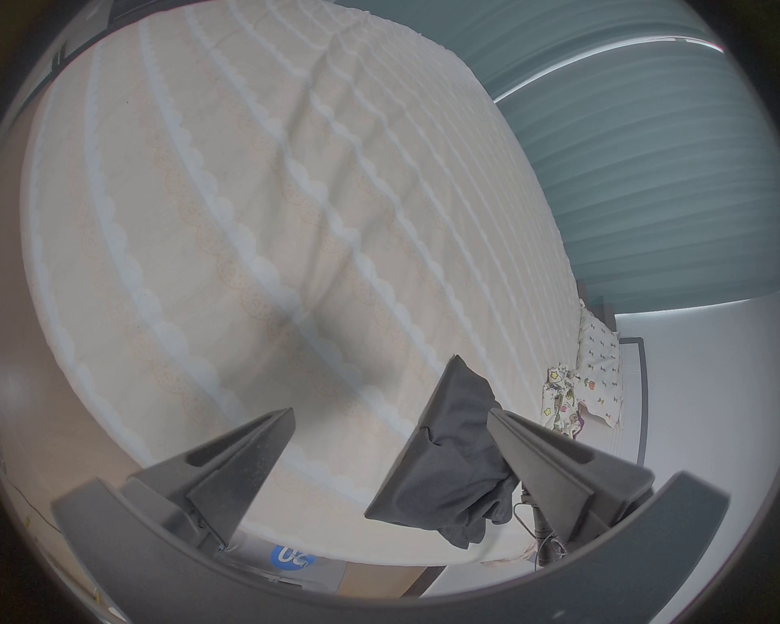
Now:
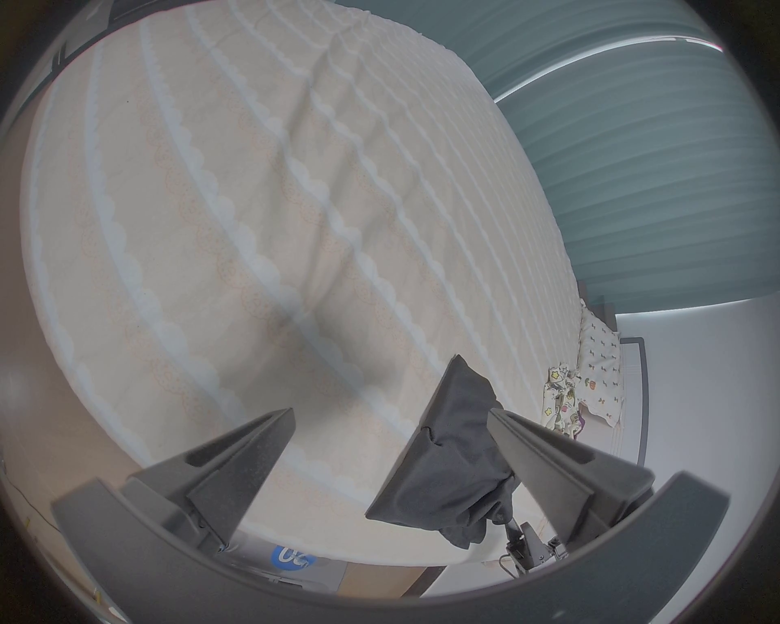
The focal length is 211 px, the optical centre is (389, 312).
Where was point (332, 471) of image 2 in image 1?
[331, 471]
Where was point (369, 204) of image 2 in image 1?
[368, 205]
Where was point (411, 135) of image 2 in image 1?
[410, 135]
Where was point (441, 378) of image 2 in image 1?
[440, 378]
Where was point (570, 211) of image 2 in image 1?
[569, 212]
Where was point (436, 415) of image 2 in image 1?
[435, 415]
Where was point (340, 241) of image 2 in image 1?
[339, 242]
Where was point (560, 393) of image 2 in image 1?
[559, 393]
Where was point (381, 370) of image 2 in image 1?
[380, 370]
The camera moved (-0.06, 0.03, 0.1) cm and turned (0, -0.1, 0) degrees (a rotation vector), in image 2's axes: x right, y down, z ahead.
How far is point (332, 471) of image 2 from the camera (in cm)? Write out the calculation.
Match in image 1: (331, 471)
Lens distortion: too large to triangulate
Estimated depth ≈ 14.3 cm
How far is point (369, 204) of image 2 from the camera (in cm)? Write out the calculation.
Match in image 1: (368, 205)
Lens distortion: small
Without the rotation = (368, 205) rotated by (0, 0.1, 0) degrees = (368, 205)
Shift in x = 368 - 369 = -1 px, too small to triangulate
Estimated depth ≈ 19.1 cm
